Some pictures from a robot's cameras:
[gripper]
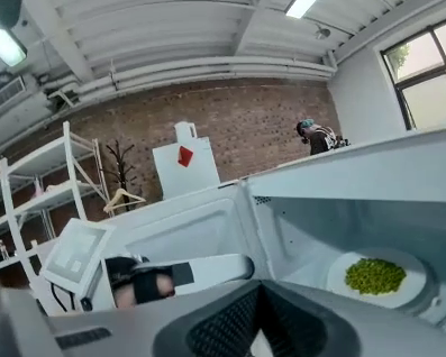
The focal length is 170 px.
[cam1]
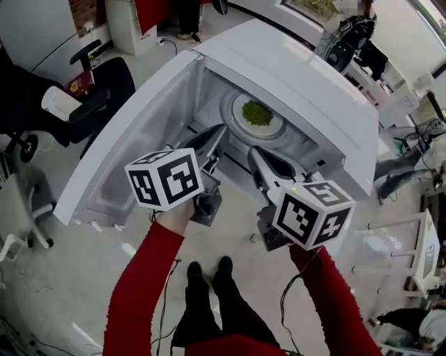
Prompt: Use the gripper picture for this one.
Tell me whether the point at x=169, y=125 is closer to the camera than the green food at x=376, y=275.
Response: No.

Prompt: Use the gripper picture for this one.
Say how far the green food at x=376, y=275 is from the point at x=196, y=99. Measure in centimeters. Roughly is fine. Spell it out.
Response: Two hundred thirty-four centimetres.

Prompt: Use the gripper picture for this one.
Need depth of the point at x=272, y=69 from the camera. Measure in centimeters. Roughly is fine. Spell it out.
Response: Two hundred two centimetres.

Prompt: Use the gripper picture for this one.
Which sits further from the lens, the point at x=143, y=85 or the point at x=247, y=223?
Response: The point at x=143, y=85.

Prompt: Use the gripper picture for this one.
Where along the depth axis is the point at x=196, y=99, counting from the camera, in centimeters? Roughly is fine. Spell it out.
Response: Two hundred eleven centimetres.

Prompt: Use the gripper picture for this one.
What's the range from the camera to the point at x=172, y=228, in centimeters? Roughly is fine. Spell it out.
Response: Twenty-four centimetres.

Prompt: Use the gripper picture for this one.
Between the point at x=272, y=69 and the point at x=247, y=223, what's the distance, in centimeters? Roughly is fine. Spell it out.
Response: Two hundred forty centimetres.

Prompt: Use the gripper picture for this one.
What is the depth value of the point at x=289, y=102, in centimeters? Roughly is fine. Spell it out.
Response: Two hundred thirty-one centimetres.

